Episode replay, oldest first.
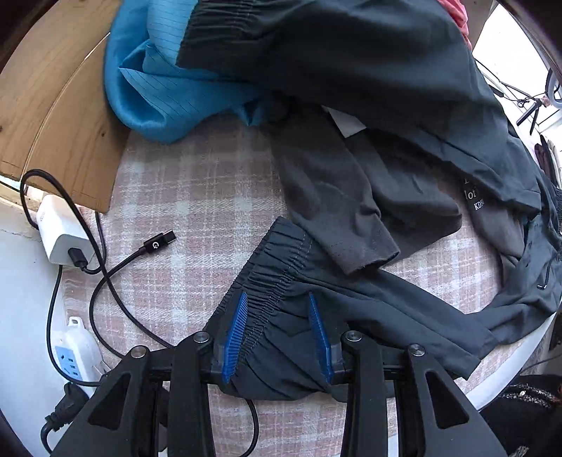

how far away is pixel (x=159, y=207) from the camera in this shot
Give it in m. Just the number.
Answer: 0.153
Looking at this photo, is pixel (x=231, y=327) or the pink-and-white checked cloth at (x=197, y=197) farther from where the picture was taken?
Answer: pink-and-white checked cloth at (x=197, y=197)
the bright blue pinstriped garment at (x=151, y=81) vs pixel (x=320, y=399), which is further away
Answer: pixel (x=320, y=399)
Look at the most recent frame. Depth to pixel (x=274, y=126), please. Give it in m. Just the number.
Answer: 0.168
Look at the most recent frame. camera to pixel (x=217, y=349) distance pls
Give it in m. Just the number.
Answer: 0.070
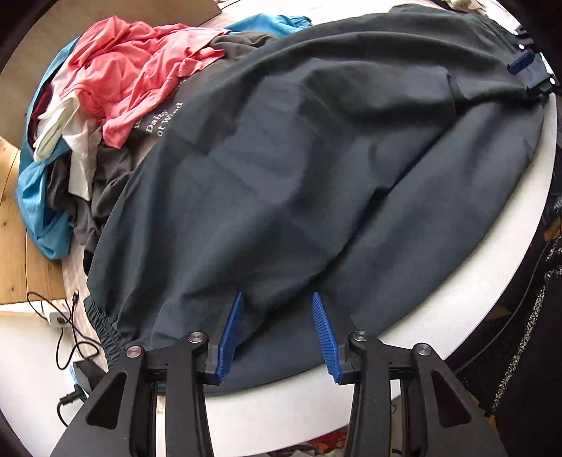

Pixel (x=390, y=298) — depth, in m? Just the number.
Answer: 0.110
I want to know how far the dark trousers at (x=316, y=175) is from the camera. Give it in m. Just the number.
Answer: 0.112
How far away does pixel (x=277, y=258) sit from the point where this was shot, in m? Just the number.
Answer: 0.115
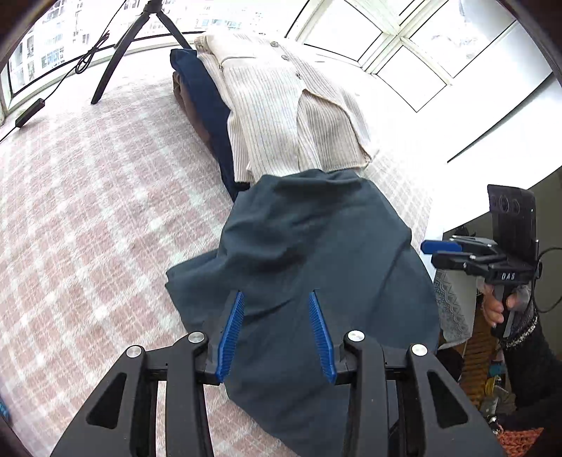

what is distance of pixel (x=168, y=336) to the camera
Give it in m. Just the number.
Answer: 0.144
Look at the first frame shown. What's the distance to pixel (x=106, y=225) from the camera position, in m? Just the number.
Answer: 0.148
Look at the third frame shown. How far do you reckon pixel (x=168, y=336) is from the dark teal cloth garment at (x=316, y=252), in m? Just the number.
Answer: 0.147
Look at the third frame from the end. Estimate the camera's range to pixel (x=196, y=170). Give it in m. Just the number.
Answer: 0.160
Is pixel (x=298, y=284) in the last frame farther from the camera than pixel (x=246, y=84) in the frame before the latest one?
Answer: Yes
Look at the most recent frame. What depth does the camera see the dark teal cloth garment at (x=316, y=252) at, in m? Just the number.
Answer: 0.193
